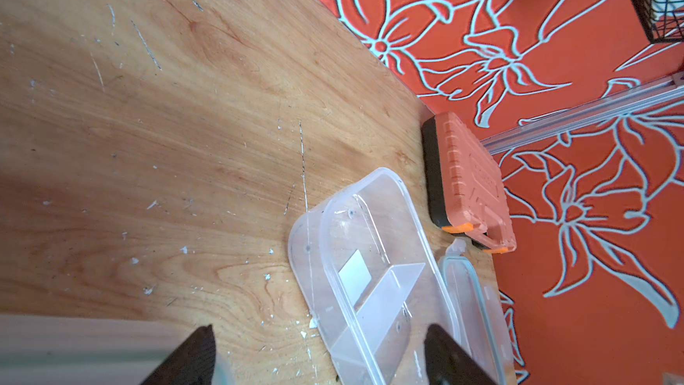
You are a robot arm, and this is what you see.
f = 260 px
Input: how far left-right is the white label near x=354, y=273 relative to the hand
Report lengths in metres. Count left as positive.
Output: -0.043
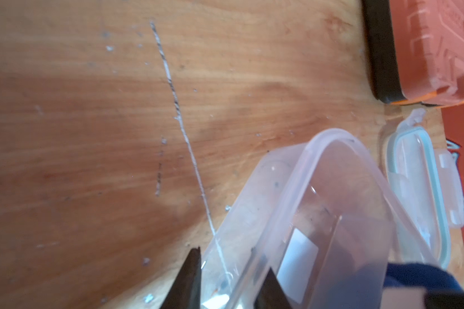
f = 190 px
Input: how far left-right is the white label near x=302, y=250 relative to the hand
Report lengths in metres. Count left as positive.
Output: -0.066
